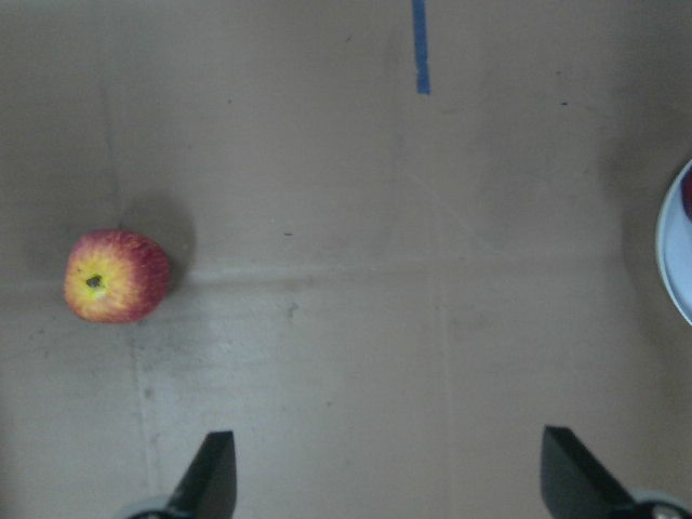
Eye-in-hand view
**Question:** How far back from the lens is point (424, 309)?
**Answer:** Close to 40.4 centimetres.

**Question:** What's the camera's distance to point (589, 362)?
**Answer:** 40.6 centimetres from the camera.

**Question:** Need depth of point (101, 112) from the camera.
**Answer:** I'd say 39.4 centimetres.

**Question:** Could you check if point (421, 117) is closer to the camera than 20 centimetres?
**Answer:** no

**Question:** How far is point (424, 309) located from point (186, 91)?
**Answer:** That's roughly 25.6 centimetres.

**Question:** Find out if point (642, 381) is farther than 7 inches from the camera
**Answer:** yes

